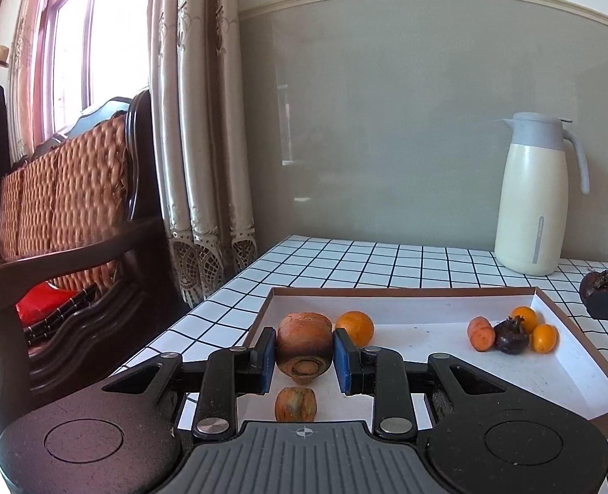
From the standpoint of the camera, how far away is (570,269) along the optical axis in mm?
432

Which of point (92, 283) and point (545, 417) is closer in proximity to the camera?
point (545, 417)

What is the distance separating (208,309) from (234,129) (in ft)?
1.281

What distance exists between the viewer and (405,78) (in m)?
0.532

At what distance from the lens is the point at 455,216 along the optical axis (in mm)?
576

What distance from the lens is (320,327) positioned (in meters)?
0.141

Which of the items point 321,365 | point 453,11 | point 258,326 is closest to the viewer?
point 321,365

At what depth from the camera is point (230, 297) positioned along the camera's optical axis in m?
0.433

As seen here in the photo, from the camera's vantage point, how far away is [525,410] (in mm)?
54

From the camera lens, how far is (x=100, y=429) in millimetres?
49

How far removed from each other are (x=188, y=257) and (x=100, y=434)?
645mm

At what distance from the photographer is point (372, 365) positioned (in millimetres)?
99

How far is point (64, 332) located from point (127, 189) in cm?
36.9

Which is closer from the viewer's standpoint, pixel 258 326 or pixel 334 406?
pixel 334 406

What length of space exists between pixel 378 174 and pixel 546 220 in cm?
34.2

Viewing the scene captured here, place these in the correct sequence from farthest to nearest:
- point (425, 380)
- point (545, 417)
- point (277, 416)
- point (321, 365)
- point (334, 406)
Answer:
point (334, 406)
point (277, 416)
point (321, 365)
point (425, 380)
point (545, 417)

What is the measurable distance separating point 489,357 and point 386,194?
0.415 metres

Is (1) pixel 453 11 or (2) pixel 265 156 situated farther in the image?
(2) pixel 265 156

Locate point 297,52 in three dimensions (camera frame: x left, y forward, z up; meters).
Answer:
(0.015, 0.589, 0.425)

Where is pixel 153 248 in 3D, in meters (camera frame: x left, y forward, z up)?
(0.356, 0.681, -0.002)

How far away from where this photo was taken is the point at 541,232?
397 mm

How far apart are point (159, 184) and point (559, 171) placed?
78.7cm

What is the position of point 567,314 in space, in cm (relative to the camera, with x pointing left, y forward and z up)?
(-36.7, 31.1, -8.9)
